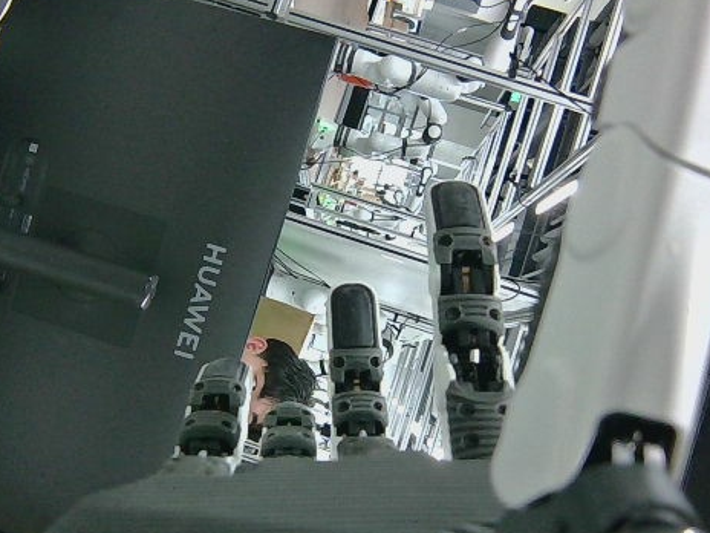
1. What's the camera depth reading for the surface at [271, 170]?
around 63.3 cm
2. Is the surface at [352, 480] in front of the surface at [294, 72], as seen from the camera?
yes
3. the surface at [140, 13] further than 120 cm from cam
no
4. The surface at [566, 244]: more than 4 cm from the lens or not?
yes
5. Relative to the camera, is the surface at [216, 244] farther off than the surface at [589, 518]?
yes
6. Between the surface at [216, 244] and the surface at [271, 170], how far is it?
around 8.2 cm
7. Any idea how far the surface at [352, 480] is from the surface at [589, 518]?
around 3.6 cm
